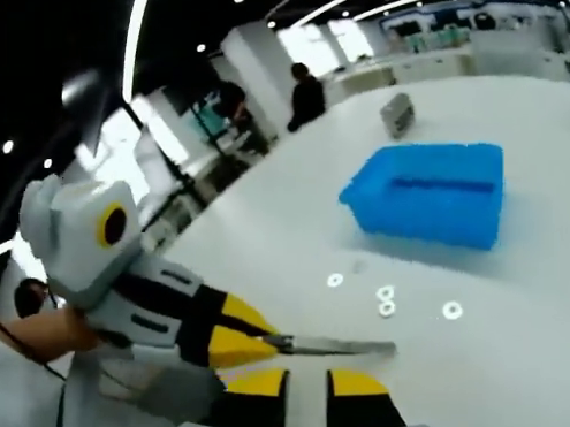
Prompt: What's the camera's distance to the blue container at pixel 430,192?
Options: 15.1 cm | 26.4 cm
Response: 26.4 cm

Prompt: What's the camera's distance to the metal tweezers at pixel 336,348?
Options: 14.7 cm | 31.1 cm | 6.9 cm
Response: 14.7 cm

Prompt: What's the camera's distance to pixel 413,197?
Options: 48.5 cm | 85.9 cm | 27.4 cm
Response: 27.4 cm

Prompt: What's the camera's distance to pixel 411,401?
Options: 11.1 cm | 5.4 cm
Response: 11.1 cm

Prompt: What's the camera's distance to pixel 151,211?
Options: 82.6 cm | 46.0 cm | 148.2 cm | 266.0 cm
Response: 82.6 cm

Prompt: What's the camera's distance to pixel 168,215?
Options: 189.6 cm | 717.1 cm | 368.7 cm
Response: 189.6 cm

